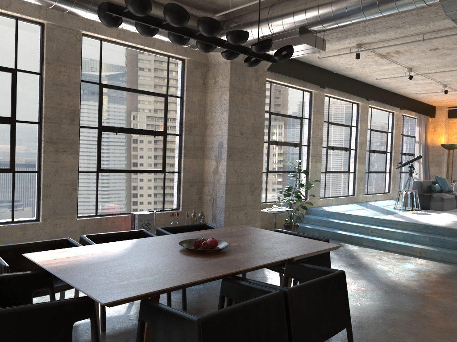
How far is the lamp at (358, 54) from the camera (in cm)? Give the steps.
Edges: (358, 43), (358, 59)
Actual span ~ 27.9 cm
Span in pixels = 59 - 43 = 16 px
Focal length ~ 400 px
Distance from the camera = focal length * actual span / span in pixels = 400 * 27.9 / 16 = 697.5 cm
